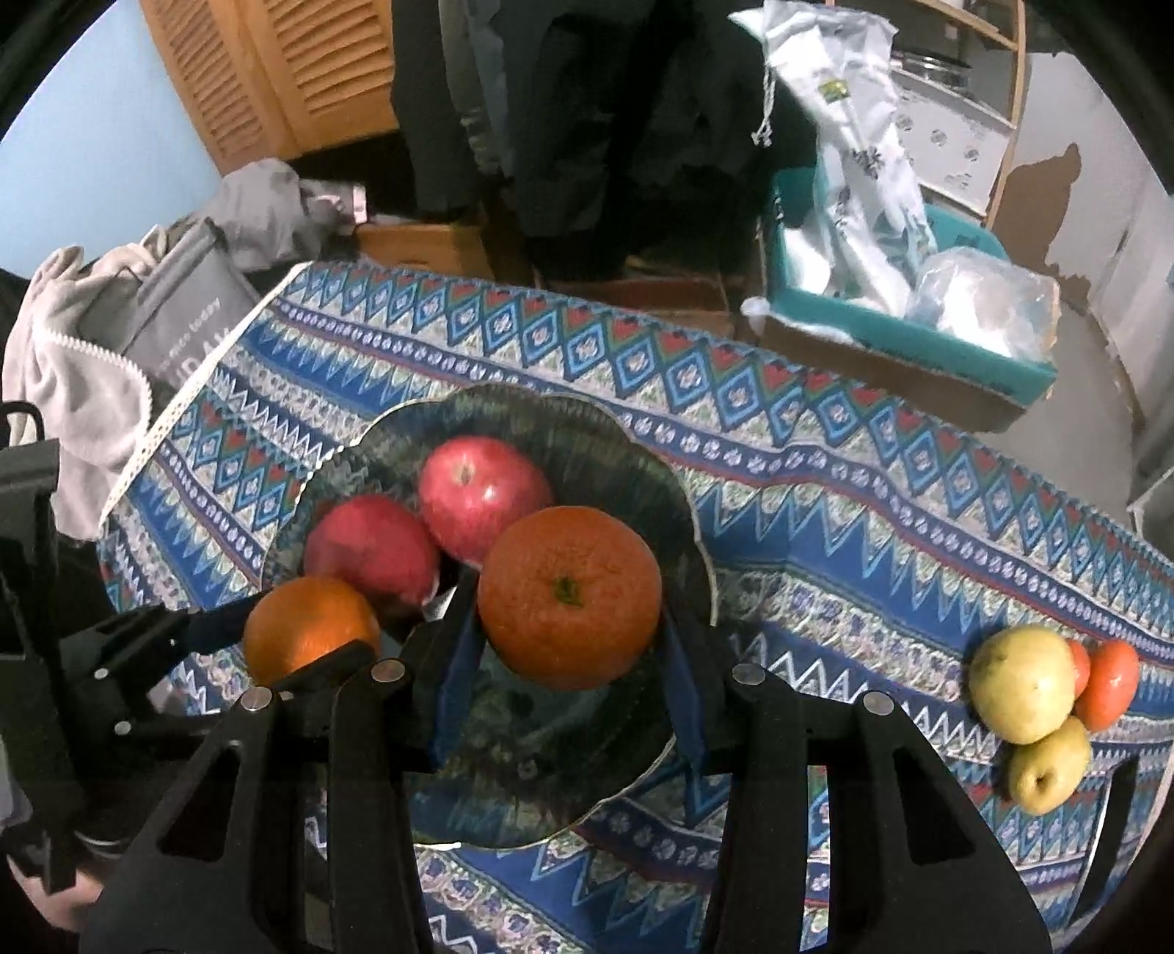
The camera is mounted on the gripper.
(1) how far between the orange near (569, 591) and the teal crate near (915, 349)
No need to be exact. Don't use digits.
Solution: Forty-two centimetres.
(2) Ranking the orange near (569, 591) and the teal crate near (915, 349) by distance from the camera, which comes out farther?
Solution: The teal crate.
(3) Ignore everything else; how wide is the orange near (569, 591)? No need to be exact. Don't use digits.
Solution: Four centimetres.
